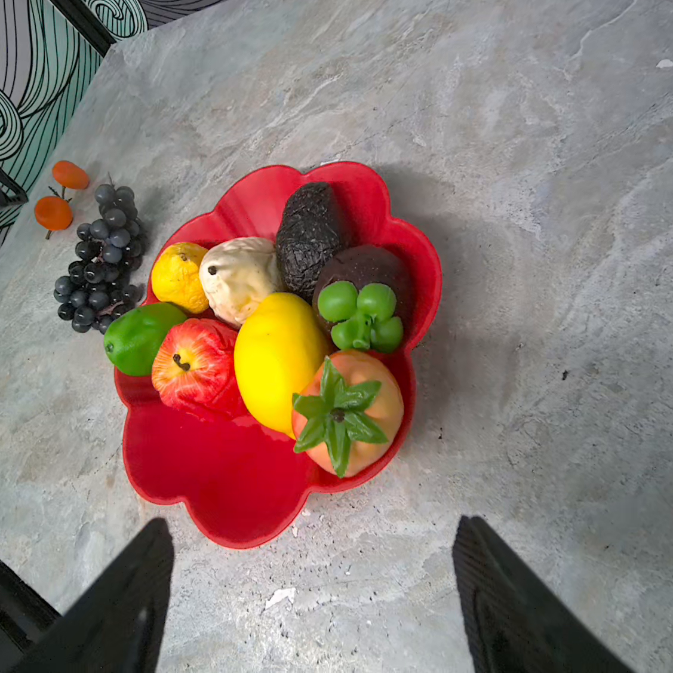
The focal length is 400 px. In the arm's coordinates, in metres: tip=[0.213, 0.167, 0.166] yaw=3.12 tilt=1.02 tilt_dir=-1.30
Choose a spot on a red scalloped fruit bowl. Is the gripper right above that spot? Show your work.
Red scalloped fruit bowl: at (218, 479)
Where the gripper would land: (430, 541)
Gap right in the picture ≈ -0.131 m
Gap up in the picture ≈ 0.032 m
Picture right, in the arm's axes = (cos(yaw), sin(yaw)) = (cos(3.12), sin(3.12)) = (-1.000, 0.022)
Picture up, in the arm's axes = (-sin(yaw), cos(yaw)) = (-0.022, -1.000)
Move = gap right × picture right + gap up × picture up = -0.131 × (-1.000, 0.022) + 0.032 × (-0.022, -1.000) = (0.130, -0.035) m
New position = tip + move = (0.213, 0.167) + (0.130, -0.035) = (0.343, 0.132) m
Distance to move = √(0.130² + (-0.035)²) = 0.135 m
Lined up (within 0.02 m)? 0.135 ≥ 0.02, so no
